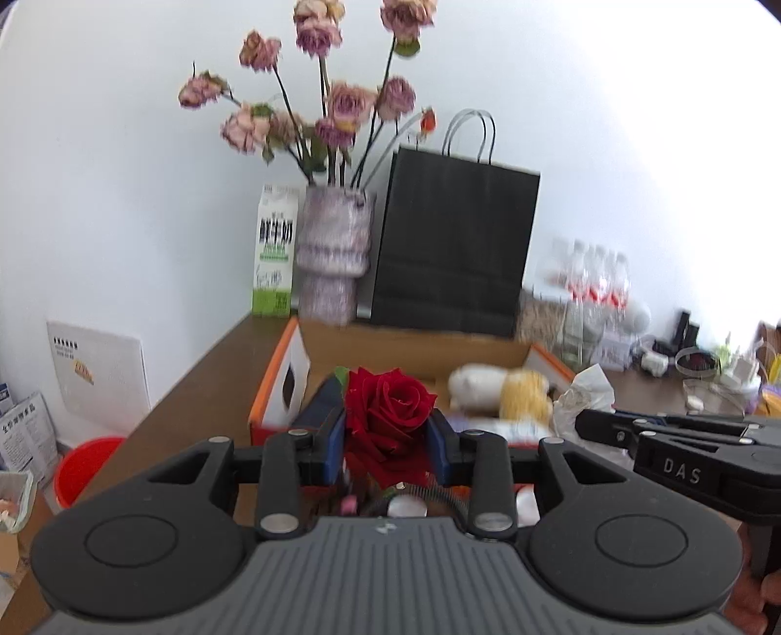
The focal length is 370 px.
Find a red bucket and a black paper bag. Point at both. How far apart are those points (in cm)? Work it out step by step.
Red bucket: at (88, 461), depth ≈ 71.1 cm
Black paper bag: at (457, 230), depth ≈ 58.9 cm
Gap in the image plane ≈ 109.9 cm
Depth gap = 71.1 - 58.9 = 12.2 cm
Distance = √(gap in the image plane² + depth gap²) = √(109.9² + 12.2²) = 110.6 cm
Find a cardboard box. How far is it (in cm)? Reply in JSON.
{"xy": [310, 349], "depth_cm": 45.3}
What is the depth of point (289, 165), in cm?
64.9
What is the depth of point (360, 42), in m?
0.56
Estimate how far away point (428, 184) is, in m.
0.57
